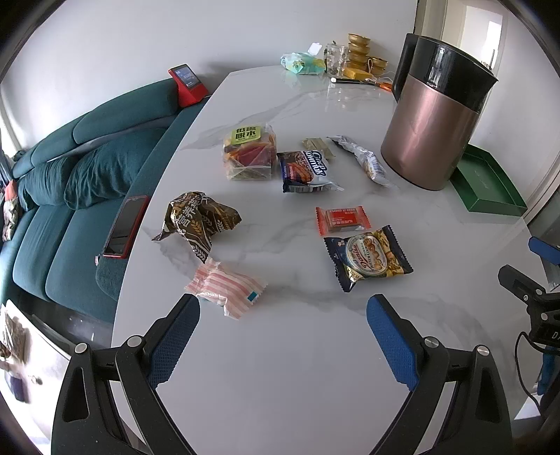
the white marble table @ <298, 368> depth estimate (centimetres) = 16.5
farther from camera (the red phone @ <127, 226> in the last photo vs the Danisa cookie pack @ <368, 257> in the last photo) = red phone
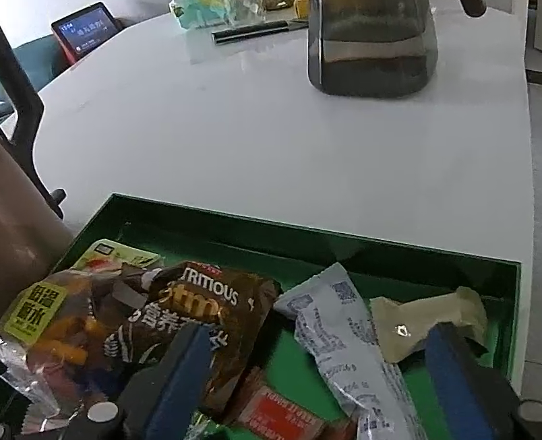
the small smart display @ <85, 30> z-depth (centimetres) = 97.8
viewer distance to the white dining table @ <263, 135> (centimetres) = 39.0
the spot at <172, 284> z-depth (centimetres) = 20.4
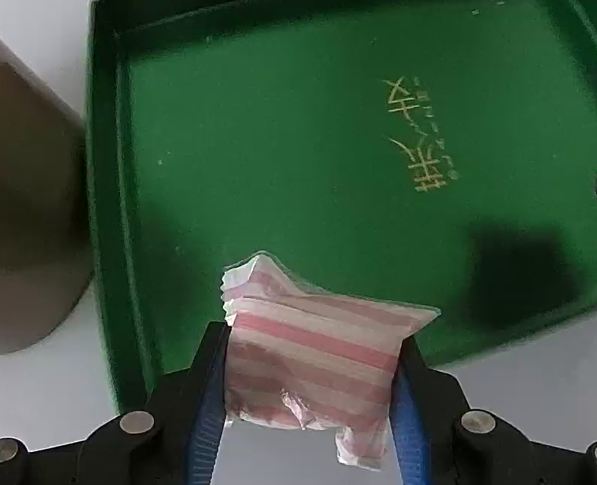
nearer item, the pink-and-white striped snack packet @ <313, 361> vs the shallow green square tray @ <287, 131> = pink-and-white striped snack packet
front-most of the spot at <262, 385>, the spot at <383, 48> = spot at <262, 385>
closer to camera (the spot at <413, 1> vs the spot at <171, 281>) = spot at <171, 281>
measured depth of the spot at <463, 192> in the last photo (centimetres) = 20.4
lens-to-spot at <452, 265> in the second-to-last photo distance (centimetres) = 21.3
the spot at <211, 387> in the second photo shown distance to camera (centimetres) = 19.9
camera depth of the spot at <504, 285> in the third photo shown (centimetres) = 19.3
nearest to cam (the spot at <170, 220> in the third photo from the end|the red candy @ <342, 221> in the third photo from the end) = spot at <170, 220> in the third photo from the end
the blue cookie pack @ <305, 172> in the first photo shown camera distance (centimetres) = 25.4
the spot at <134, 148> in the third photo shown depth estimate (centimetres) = 21.7
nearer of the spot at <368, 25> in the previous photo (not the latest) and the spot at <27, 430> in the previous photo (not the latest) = spot at <27, 430> in the previous photo (not the latest)
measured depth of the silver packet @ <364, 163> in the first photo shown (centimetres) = 29.7
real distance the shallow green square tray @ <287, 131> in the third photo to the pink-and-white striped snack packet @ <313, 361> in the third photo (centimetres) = 13.6
